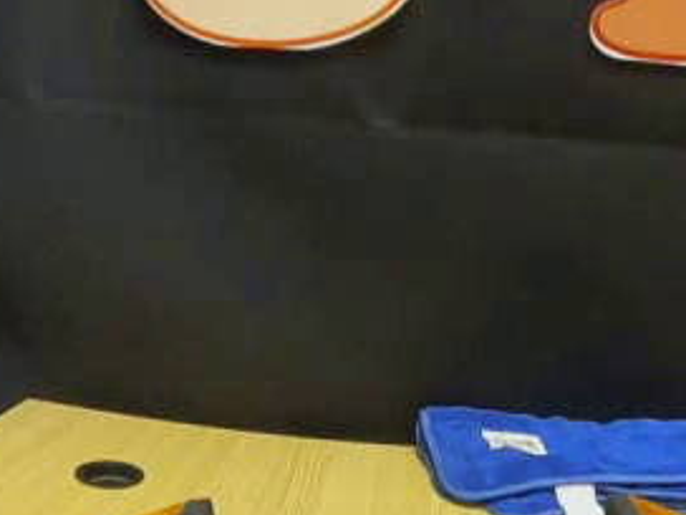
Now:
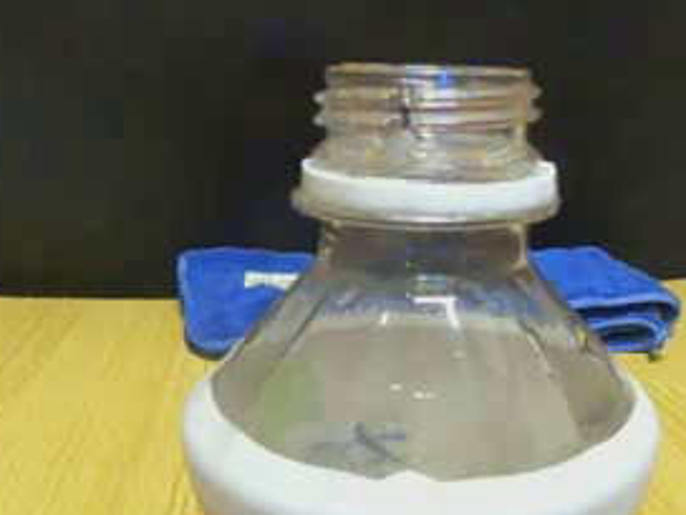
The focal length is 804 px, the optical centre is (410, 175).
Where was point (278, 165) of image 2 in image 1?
[513, 340]
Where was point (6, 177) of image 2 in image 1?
[273, 333]
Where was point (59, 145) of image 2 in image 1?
[328, 310]
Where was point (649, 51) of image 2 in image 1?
out of view
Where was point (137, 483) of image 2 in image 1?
out of view
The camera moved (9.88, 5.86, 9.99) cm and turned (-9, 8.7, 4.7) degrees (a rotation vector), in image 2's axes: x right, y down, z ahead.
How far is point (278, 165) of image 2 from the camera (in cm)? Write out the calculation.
Same point in image 1: (513, 340)
Lens distortion: too large to triangulate
Depth by eye ≈ 59.0 cm
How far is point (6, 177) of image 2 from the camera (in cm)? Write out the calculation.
Same point in image 1: (273, 333)
Lens distortion: too large to triangulate
Depth by eye ≈ 56.1 cm
